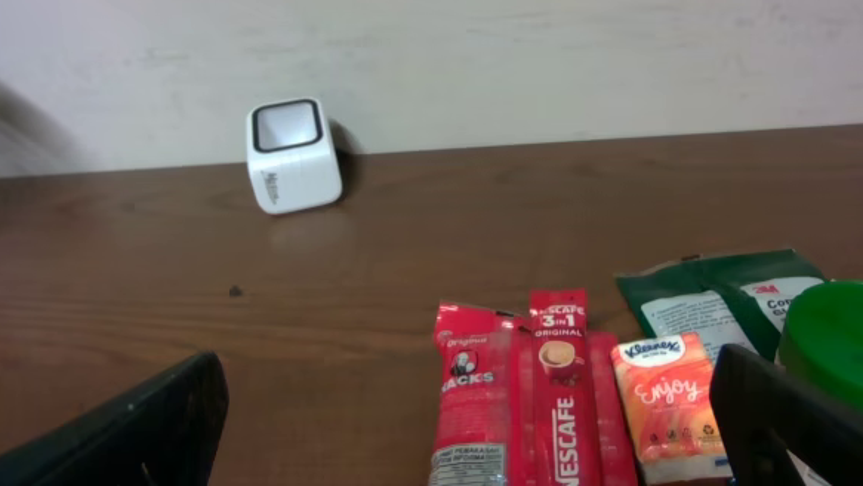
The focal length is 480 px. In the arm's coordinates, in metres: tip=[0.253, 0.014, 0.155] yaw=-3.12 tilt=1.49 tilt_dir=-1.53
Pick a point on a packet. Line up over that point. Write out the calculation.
Packet: at (721, 298)
Spot straight below the gripper: below the image
Error right in the image ≈ 0.159 m
Error up in the image ≈ 0.193 m
Image right, in the arm's axes = (cos(yaw), sin(yaw)) = (cos(-3.12), sin(-3.12)) = (-1.000, -0.022)
Image up, in the arm's axes = (-sin(yaw), cos(yaw)) = (0.022, -1.000)
Move = error right * image right + error up * image up = 0.159 * (-1.000, -0.022) + 0.193 * (0.022, -1.000) = (-0.155, -0.196) m
New position = tip + move = (0.253, 0.014) + (-0.155, -0.196) = (0.098, -0.182) m
Length of the move = sqrt((-0.155)^2 + (-0.196)^2) = 0.250 m
Lined up before moving (within 0.02 m)? 0.250 >= 0.02, so no
